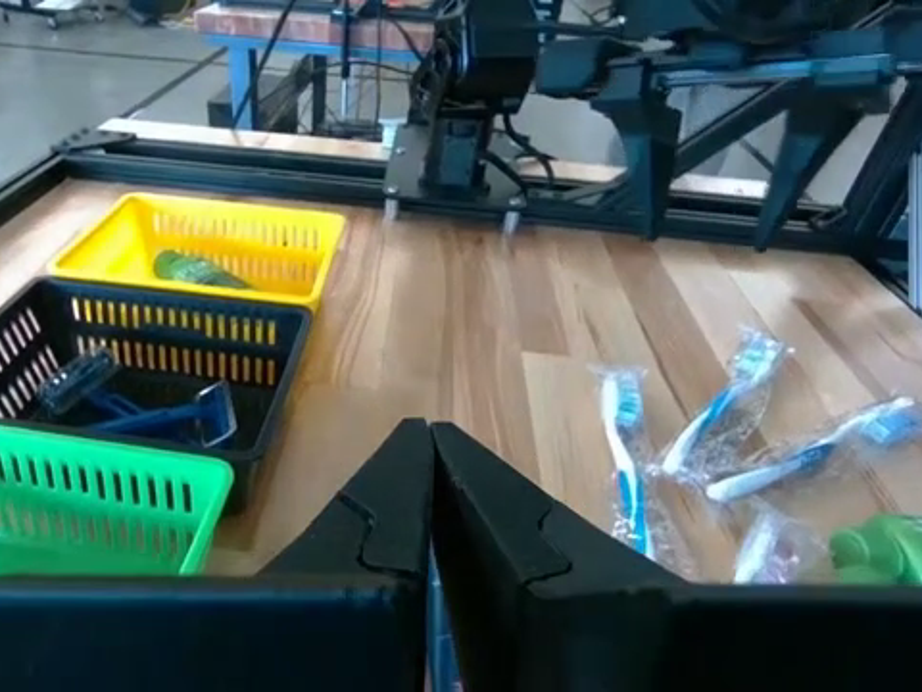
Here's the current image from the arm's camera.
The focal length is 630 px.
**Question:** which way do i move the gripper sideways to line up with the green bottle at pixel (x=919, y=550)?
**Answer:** right

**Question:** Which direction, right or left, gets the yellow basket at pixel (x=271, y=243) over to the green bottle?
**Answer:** right

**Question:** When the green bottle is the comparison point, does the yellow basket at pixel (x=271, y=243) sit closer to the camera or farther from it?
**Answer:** farther

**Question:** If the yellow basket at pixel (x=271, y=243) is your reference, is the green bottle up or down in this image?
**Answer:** down

